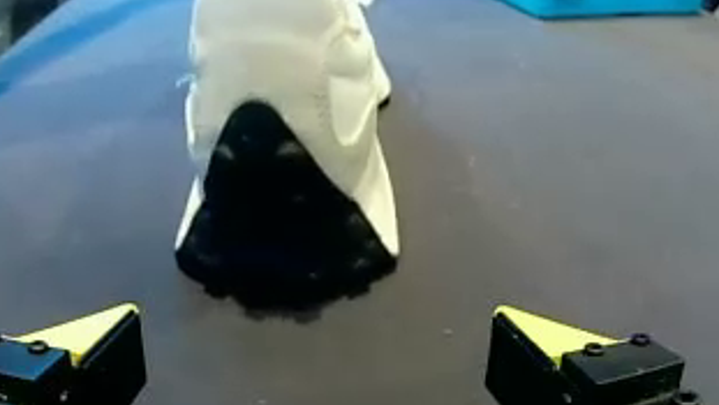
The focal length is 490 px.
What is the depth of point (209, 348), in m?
0.16
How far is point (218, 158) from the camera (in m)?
0.15
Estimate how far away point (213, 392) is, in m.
0.14
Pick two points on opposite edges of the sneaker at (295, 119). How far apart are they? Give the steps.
Real size ≈ 6.8 cm
Edge pixels: (186, 119), (377, 119)
Size in pixels = 377 − 186 = 191 px
